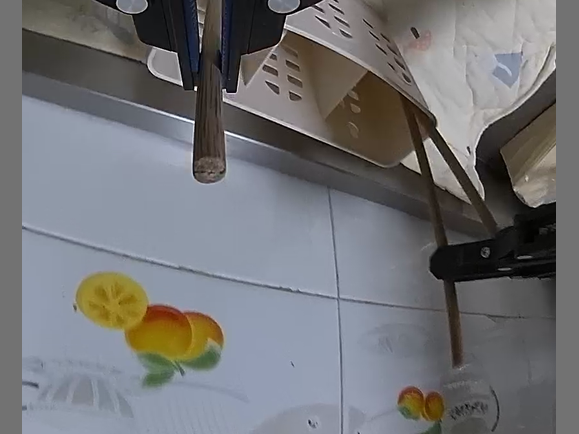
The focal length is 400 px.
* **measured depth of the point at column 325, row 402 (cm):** 27.2
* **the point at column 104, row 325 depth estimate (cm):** 21.8
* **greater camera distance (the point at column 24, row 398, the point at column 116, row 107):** point at column 116, row 107
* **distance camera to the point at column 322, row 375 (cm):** 28.3
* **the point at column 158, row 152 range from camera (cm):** 29.7
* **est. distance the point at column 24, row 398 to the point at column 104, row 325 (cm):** 6.9
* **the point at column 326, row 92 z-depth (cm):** 28.4
